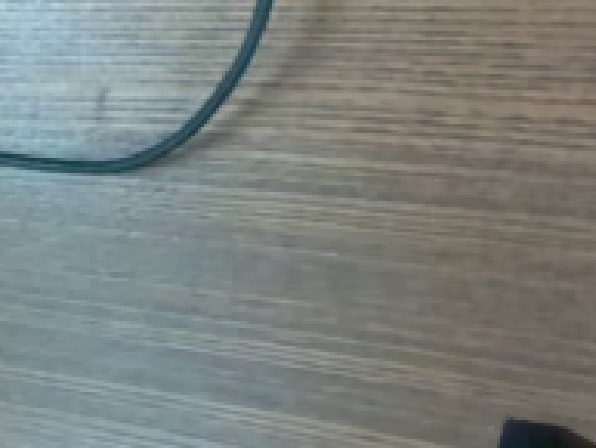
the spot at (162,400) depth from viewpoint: 315 mm.
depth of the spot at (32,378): 325 mm.
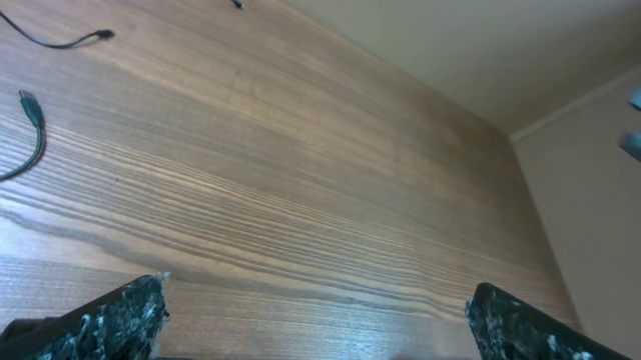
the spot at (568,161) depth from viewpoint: 939 mm.
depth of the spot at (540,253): 865 mm.
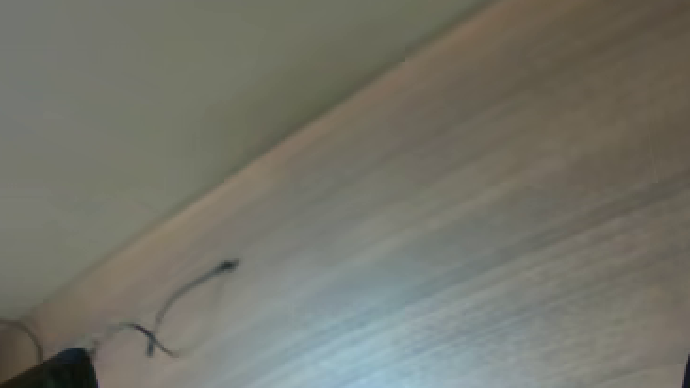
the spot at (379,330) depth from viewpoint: 525 mm.
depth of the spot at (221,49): 552 mm.
